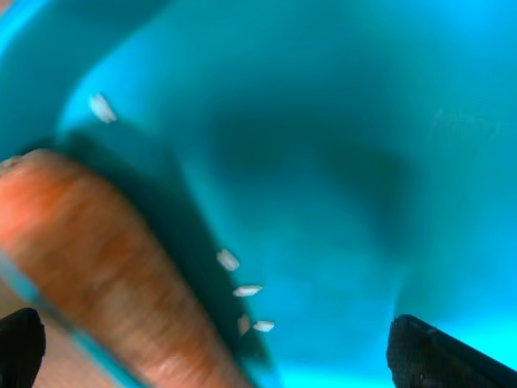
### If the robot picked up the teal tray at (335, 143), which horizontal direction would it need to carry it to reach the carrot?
left

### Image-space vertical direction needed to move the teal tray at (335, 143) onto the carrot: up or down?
down

